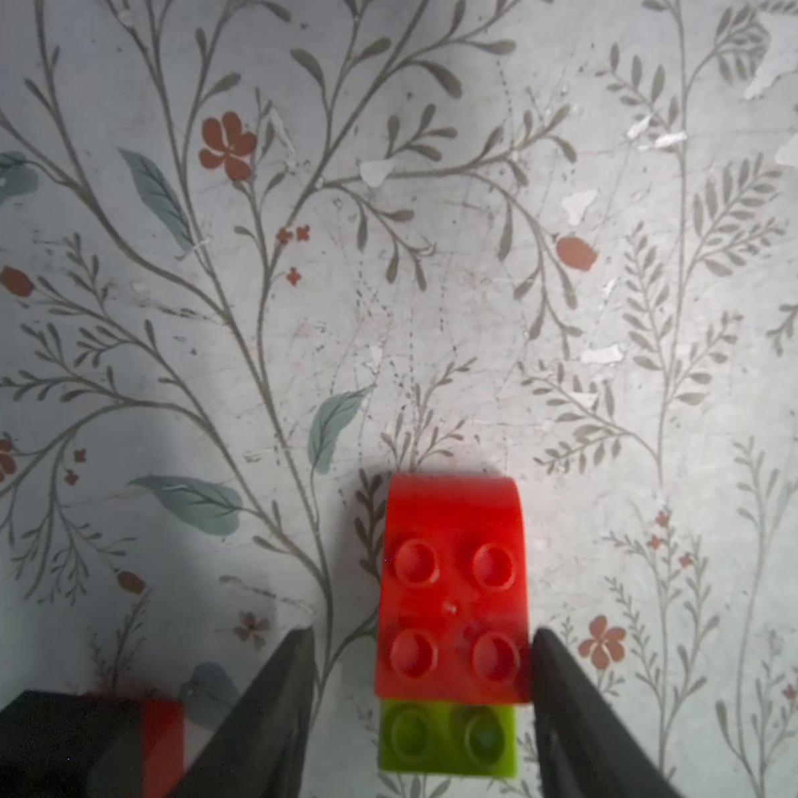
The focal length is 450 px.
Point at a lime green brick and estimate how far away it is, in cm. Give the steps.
Position in the image: (446, 735)
Opposite edges: (379, 736), (517, 743)
Span in the image = √((517 - 379)² + (743 - 736)²) = 138 px
Actual span ≈ 2.9 cm
Depth = focal length × actual span / span in the image = 450 × 2.9 / 138 = 9.5 cm
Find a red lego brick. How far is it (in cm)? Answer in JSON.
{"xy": [452, 588], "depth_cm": 9.5}
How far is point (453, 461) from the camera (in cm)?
12.3
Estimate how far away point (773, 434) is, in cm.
11.8
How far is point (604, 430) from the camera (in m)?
0.12
